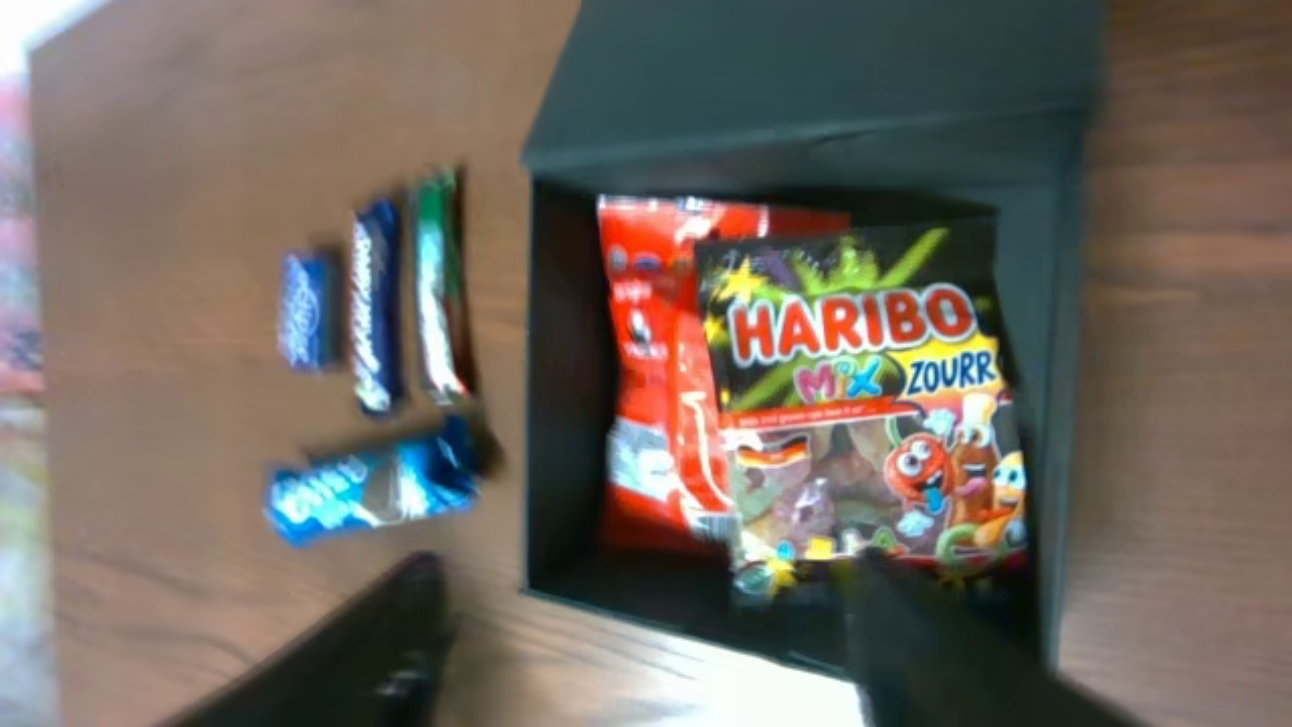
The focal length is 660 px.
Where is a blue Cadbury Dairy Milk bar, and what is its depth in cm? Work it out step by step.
Pixel: (374, 255)
Opposite edges: (373, 203), (378, 415)
Apparent size = √((378 - 373)² + (415 - 203)²) = 212 px
Actual size ≈ 13.4 cm
Distance from the camera = focal length · actual size / apparent size = 660 · 13.4 / 212 = 41.7 cm
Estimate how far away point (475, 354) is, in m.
0.39
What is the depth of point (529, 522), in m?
0.28
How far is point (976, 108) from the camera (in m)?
0.19
